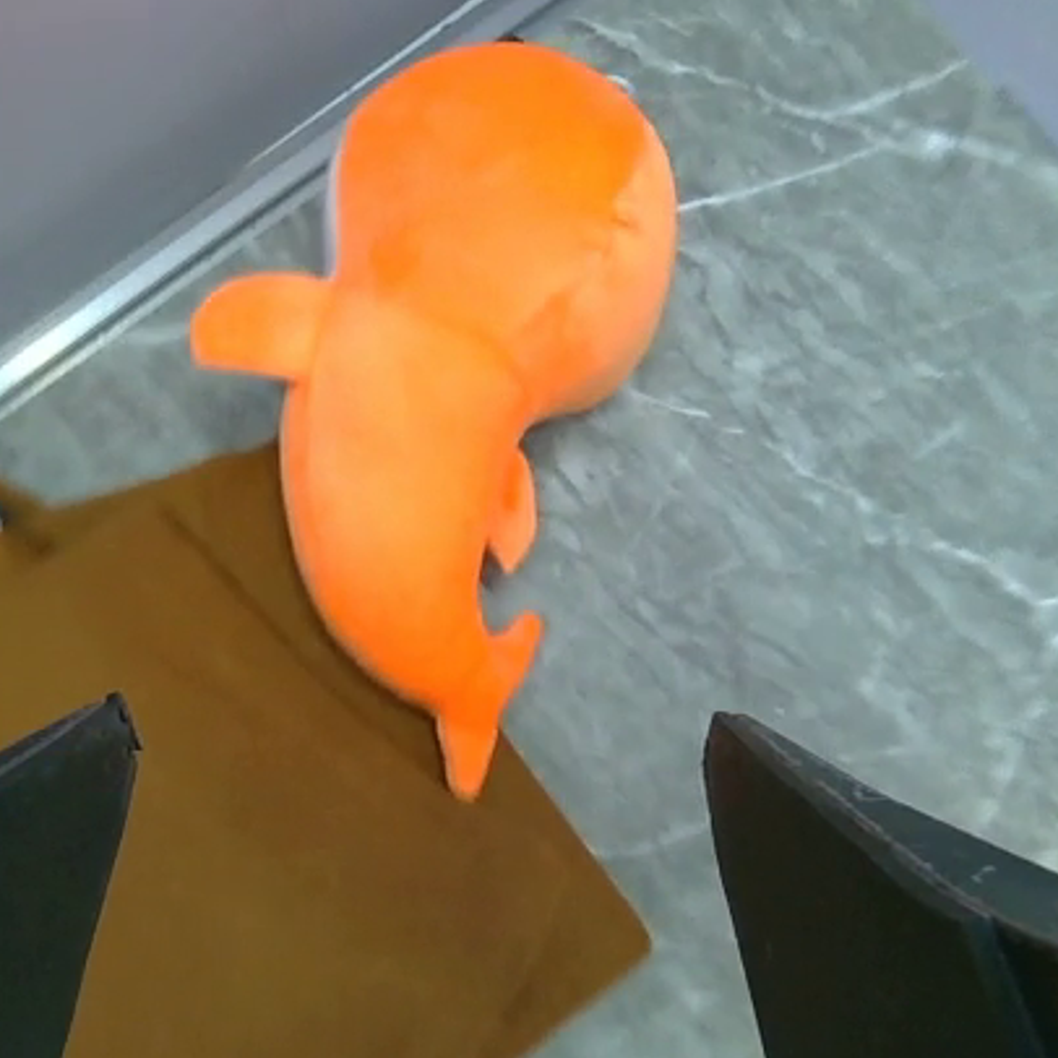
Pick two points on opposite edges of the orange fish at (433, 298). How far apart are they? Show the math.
True size ~ 17.9 cm
Edge pixels: (317, 610), (527, 46)
Apparent size = sqrt((527 - 317)**2 + (610 - 46)**2) = 602 px
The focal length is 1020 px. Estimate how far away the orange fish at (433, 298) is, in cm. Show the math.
Depth = focal length * true size / apparent size = 1020 * 17.9 / 602 = 30.3 cm
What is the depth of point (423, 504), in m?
0.292
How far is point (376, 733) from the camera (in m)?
0.314
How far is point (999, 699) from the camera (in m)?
0.398
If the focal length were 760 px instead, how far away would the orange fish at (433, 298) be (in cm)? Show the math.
Depth = focal length * true size / apparent size = 760 * 17.9 / 602 = 22.6 cm
